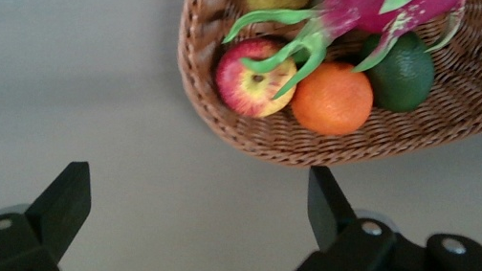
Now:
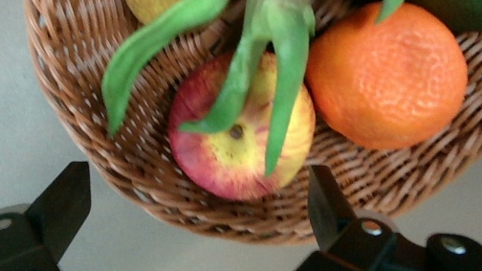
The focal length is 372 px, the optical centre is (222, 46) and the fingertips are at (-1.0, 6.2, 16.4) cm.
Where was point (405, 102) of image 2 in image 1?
[337, 111]
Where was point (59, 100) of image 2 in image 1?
[189, 8]
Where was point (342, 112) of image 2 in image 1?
[309, 100]
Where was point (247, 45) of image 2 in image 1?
[294, 44]
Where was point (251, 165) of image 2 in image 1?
[254, 97]
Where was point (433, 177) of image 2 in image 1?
[320, 158]
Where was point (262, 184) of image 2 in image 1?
[253, 109]
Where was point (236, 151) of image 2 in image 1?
[251, 87]
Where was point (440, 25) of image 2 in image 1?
[370, 91]
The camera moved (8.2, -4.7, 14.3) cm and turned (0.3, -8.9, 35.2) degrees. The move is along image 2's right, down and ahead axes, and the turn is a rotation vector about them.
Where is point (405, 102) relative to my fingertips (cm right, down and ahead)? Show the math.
Match in image 1: (337, 111)
Lens distortion: small
Corrected for the turn = (337, 111) rotated by (-0.3, 8.9, -35.2) degrees = (419, 16)
Parallax in y = 16 - 102 = -86 px
Pixels from centre = 16 - 46 = -30 px
Depth = (focal length · move down - pixels from centre · move ahead) / parallax = (372 · (-4.7) - (-30) · 14.3) / (-86) = (-1748.4 - (-429)) / (-86) = -1319.4 / (-86) = 15.3 cm
Right of the camera = (x - centre x) · depth / focal length = (405 - 222) · 15.3 / 372 = 7.5 cm
Down from the camera = (y - centre y) · depth / focal length = (102 - 46) · 15.3 / 372 = 2.3 cm
From the fingertips = (right, down, depth) - fingertips = (7.5, 2.3, 15.3) - (-1.0, 6.2, 16.4) = (8.5, -3.9, -1.1) cm
Between the fingers? no
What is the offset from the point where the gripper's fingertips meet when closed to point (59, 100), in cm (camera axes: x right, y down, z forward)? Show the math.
Match in image 1: (189, 8)
Lens distortion: small
Corrected for the turn = (189, 8) rotated by (-0.3, 8.9, -35.2) degrees = (228, 19)
Parallax in x = 228 - 59 = 169 px
Pixels from centre = 228 - 222 = 6 px
Depth = (focal length · move right - pixels from centre · move ahead) / parallax = (372 · 8.2 - 6 · 14.3) / 169 = (3050.4 - 85.8) / 169 = 2964.6 / 169 = 17.5 cm
Right of the camera = (x - centre x) · depth / focal length = (59 - 222) · 17.5 / 372 = -7.7 cm
Down from the camera = (y - centre y) · depth / focal length = (100 - 46) · 17.5 / 372 = 2.5 cm
From the fingertips = (right, down, depth) - fingertips = (-7.7, 2.5, 17.5) - (-1.0, 6.2, 16.4) = (-6.7, -3.7, 1.1) cm
Between the fingers? no
